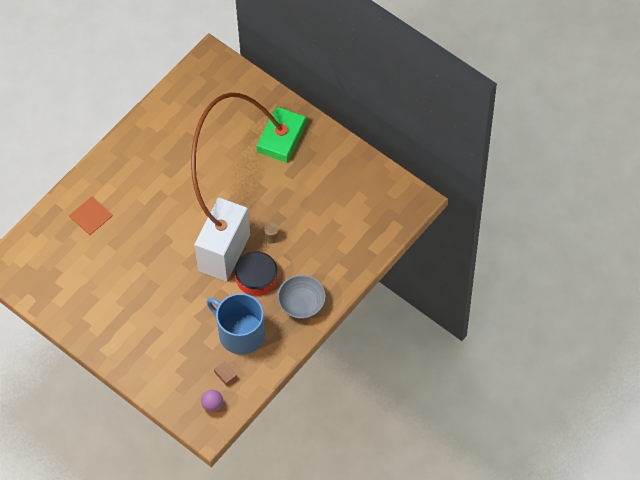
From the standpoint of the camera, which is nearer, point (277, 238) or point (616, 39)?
point (277, 238)

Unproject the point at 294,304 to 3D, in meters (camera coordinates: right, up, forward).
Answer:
(-0.051, -0.128, 3.941)

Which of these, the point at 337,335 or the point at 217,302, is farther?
the point at 337,335

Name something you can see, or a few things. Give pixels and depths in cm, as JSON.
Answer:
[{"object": "tile", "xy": [90, 215], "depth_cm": 404.4}, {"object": "can", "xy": [256, 273], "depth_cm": 394.0}]

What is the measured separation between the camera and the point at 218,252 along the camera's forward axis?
3.871m

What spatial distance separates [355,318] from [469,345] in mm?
287

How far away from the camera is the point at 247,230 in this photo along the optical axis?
3.982 m

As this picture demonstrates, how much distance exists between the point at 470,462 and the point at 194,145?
1.255 meters

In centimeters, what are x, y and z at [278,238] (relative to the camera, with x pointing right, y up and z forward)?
(-8.4, 0.3, 401.0)

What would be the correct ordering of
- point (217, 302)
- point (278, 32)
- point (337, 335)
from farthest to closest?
point (337, 335) → point (278, 32) → point (217, 302)

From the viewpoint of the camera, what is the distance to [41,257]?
400.4 centimetres

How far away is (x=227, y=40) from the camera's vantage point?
5.253 metres

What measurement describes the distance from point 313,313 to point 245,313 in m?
0.139

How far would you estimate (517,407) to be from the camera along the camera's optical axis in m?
4.748

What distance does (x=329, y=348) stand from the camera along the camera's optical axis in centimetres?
482.8

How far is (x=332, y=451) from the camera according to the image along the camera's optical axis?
4702mm

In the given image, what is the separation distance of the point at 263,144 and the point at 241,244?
23.6 cm

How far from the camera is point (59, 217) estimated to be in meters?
4.046
